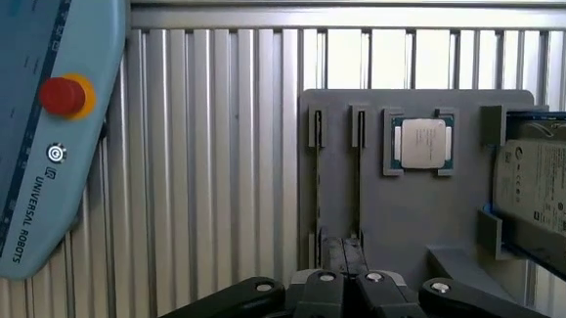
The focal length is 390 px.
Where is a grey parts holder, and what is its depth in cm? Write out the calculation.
Position in the image: (403, 212)
Edges: (299, 188), (490, 188)
Apparent span = 490 - 299 = 191 px
Real span ≈ 17.3 cm
Depth = focal length × real span / apparent span = 390 × 17.3 / 191 = 35.3 cm
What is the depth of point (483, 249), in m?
0.349
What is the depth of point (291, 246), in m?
0.360
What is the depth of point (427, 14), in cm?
34.5
